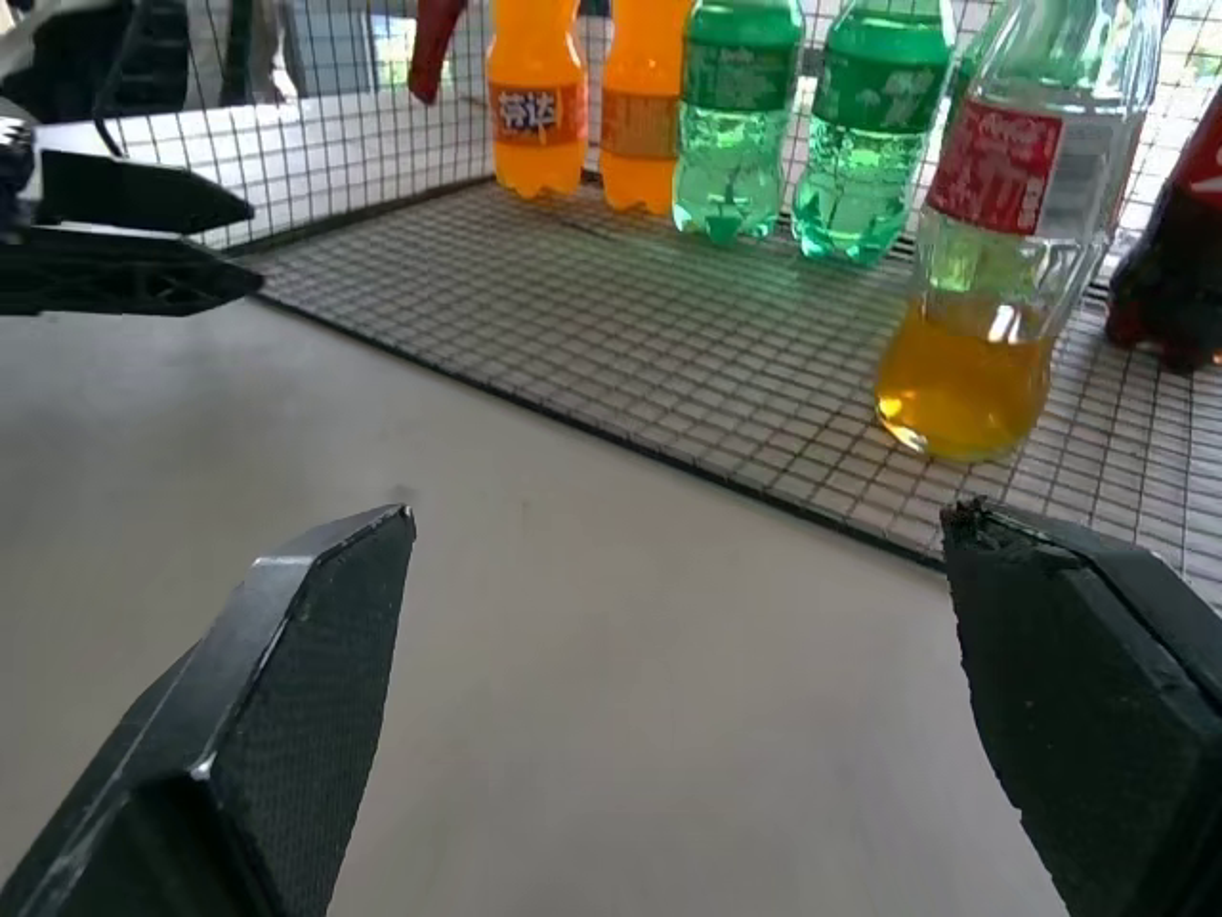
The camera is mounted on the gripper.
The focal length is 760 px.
**real length of the bottle label seen at (531,115)?**
5.8 cm

**From the camera, how far is the bottle label seen at (531,115)?**
45.9 cm

**Find the distance between the dark cola bottle seen at (1169,281) and the bottle label seen at (531,115).**
34.5 cm

**Give the depth of the dark cola bottle seen at (1169,281) relative to the camera.**
31.8 cm

